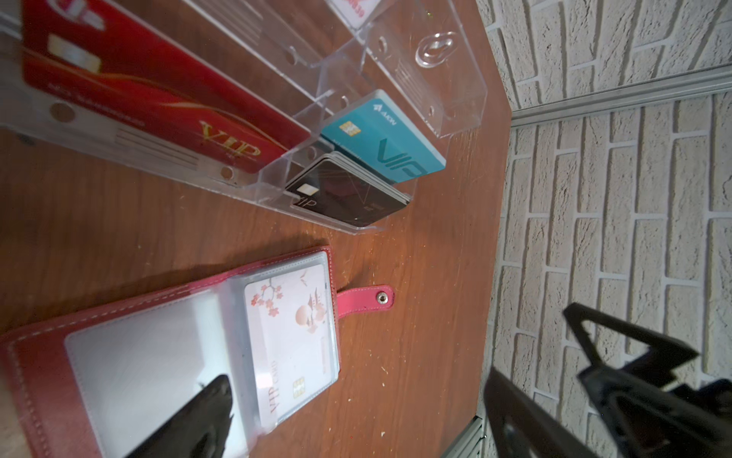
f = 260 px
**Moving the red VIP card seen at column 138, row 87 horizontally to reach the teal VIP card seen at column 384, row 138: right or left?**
right

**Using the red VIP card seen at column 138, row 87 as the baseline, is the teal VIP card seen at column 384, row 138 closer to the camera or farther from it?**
farther

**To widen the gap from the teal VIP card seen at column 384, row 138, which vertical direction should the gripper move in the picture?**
down

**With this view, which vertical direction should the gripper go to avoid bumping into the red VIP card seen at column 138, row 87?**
down

